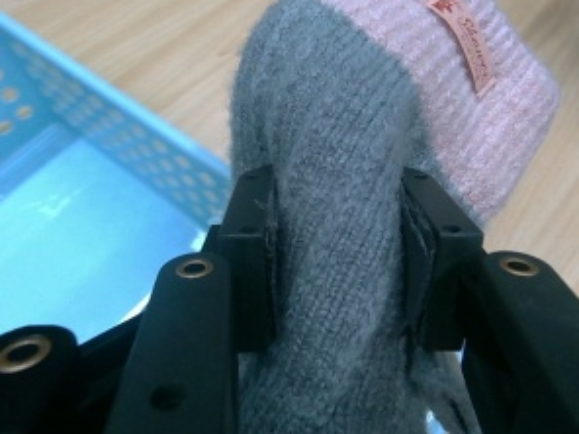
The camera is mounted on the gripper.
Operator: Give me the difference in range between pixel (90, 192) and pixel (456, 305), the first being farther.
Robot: 7.7in
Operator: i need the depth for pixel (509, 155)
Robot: 4.0in
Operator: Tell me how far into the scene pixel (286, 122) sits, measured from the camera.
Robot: 3.6in
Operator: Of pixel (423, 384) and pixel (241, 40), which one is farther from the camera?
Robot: pixel (241, 40)
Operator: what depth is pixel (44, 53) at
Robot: 8.4in
